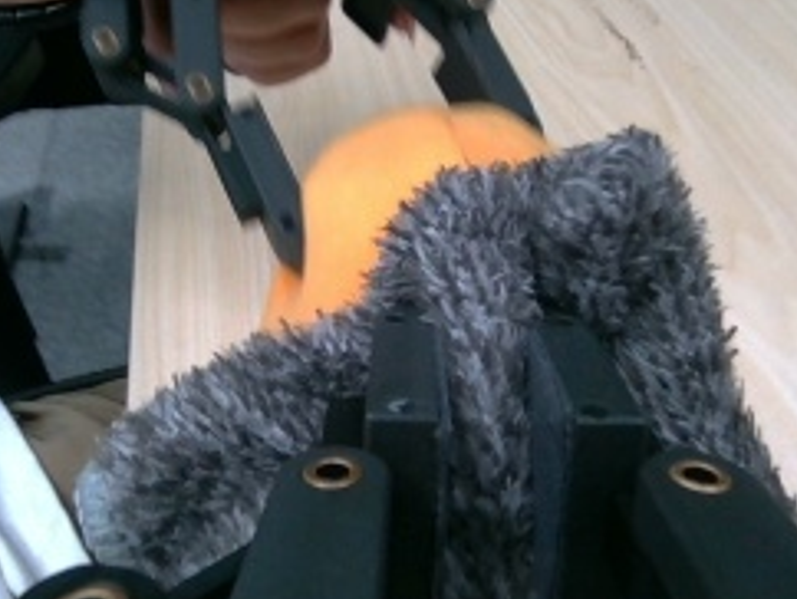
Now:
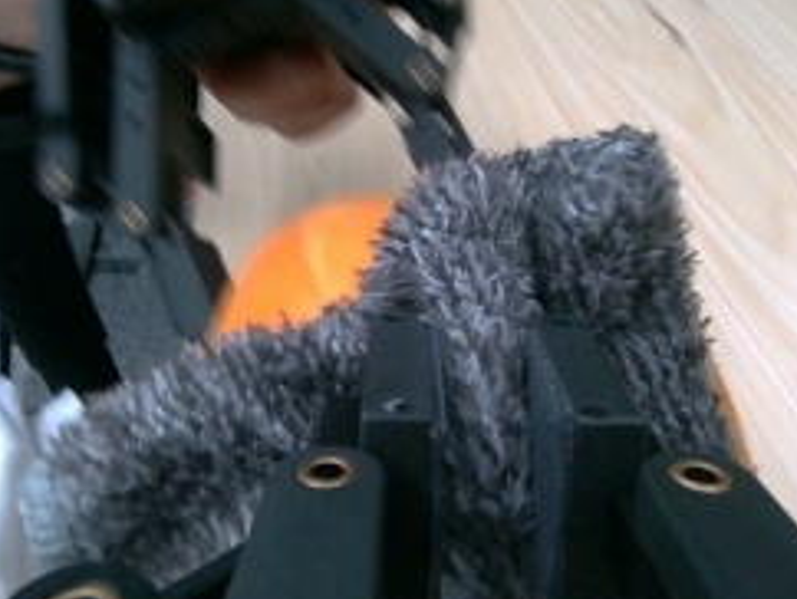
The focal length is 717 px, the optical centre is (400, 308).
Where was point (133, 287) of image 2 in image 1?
[60, 276]
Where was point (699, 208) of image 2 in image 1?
hidden
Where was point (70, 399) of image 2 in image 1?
out of view
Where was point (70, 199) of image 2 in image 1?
moved
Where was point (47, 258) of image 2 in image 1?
out of view
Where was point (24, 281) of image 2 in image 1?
out of view
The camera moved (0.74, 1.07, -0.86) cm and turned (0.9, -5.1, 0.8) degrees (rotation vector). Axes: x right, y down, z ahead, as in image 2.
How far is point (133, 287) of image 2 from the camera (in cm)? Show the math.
In image 1: (60, 276)
Lens distortion: small
Without the rotation = (60, 276) rotated by (-0.9, 5.1, -0.8) degrees = (135, 292)
Disparity in y = 292 - 287 = 5 px, too small to triangulate
Depth: about 138.5 cm
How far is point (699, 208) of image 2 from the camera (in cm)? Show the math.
In image 1: hidden, so can't triangulate
Depth: about 29.2 cm
